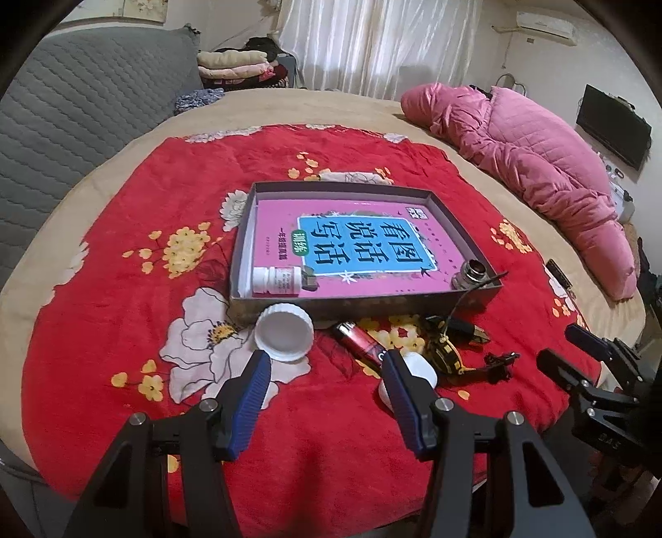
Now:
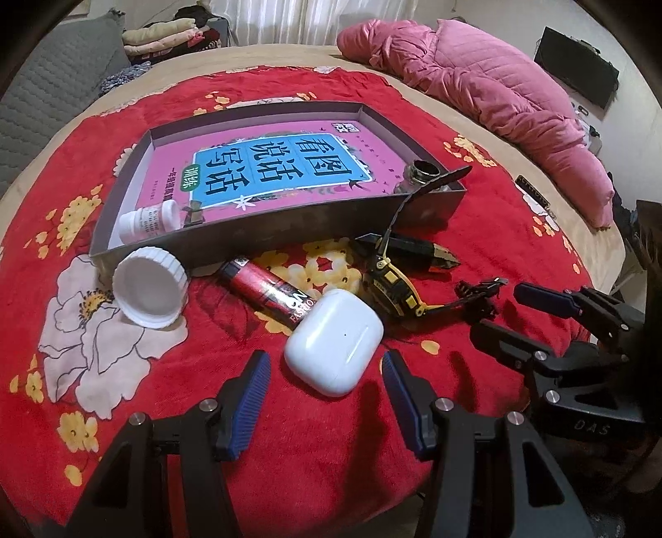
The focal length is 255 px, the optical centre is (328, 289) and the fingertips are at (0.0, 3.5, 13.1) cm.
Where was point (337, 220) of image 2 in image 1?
[413, 302]
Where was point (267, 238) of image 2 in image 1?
[364, 308]
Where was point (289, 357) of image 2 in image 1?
[381, 392]
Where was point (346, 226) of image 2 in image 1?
[418, 307]
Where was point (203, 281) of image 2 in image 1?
[320, 333]
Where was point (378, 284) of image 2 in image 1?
[439, 352]
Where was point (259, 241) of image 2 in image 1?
[359, 310]
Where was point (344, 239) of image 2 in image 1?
[416, 316]
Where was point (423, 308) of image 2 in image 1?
[463, 370]
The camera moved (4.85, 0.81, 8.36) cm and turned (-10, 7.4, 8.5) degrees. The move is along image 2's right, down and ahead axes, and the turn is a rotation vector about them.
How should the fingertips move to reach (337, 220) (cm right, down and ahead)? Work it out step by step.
Same point in image 1: (413, 302)
Lens distortion: too large to triangulate
Depth ~ 17.2 cm
Right of the camera ~ 0.7 cm
Down from the camera ~ -4.8 cm
From the fingertips = (right, down, depth) - fingertips = (0.7, -4.8, 17.2) - (0.0, 3.5, 13.1) = (0.7, -8.3, 4.1) cm
Between the fingers? no
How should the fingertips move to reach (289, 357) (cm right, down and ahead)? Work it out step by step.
Same point in image 1: (381, 392)
Lens distortion: too large to triangulate
Depth ~ 12.3 cm
Right of the camera = (x - centre x) * depth / focal length = (289 - 328) * 12.3 / 255 = -1.9 cm
Down from the camera = (y - centre y) * depth / focal length = (357 - 289) * 12.3 / 255 = 3.3 cm
From the fingertips = (right, down, depth) - fingertips = (-1.9, 3.3, 12.3) - (0.0, 3.5, 13.1) = (-1.9, -0.2, -0.8) cm
Between the fingers? yes
